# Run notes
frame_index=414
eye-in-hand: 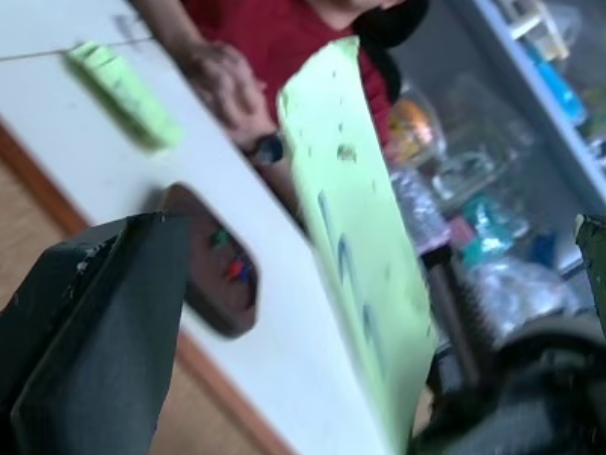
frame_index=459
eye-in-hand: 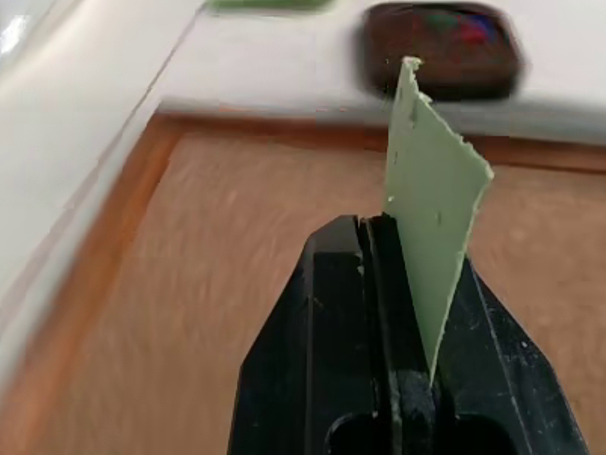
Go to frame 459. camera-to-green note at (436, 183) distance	0.068 m.
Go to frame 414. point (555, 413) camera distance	0.144 m.
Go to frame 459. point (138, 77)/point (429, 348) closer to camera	Point (429, 348).
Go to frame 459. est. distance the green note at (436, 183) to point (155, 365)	0.163 m.
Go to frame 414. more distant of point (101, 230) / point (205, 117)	Point (205, 117).
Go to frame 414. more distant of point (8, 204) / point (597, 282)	Point (8, 204).
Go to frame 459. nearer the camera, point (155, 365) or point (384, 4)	Point (155, 365).
